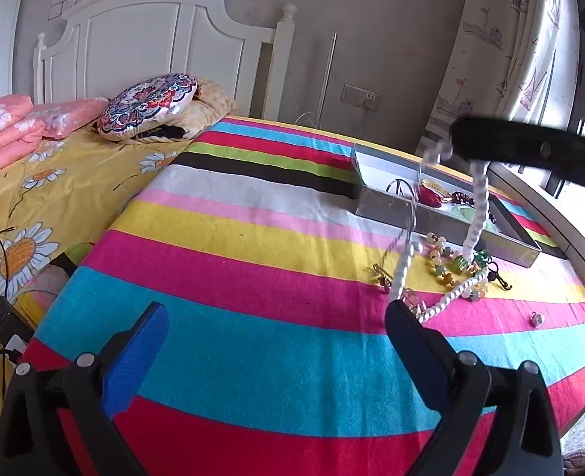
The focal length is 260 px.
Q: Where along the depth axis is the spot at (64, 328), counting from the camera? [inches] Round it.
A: About 4 inches.
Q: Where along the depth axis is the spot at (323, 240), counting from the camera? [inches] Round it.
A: About 9 inches.
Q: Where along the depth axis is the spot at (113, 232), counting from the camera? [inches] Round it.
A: About 7 inches.
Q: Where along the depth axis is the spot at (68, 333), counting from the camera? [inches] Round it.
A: About 4 inches.
